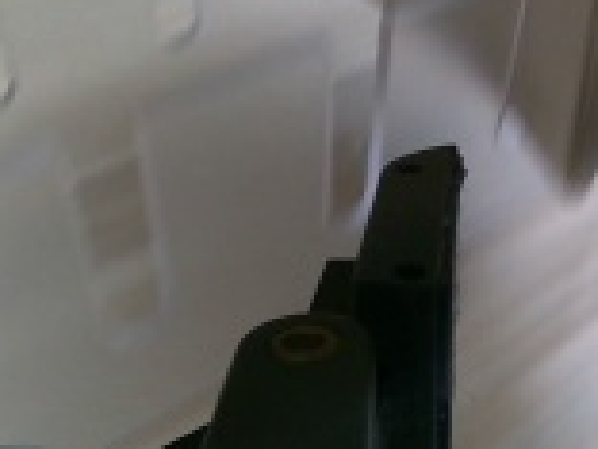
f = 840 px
Prompt: Please report the distance between the lens and the point at (492, 205).
Response: 18.2cm

Prompt: Say the depth of the point at (274, 339).
Response: 8.0cm

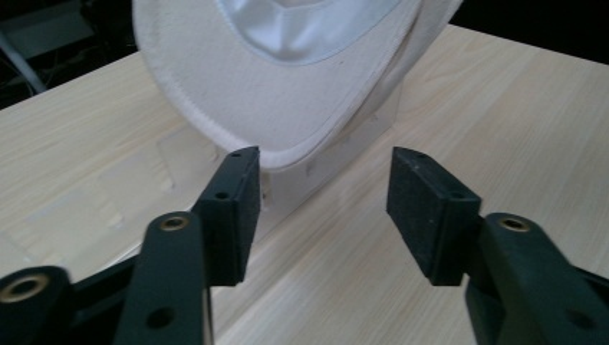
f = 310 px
Prompt: Please report the distance between the lens and the point at (94, 121).
Response: 32.2cm

Prompt: Say the depth of the stand at (338, 154).
Response: 25.3cm

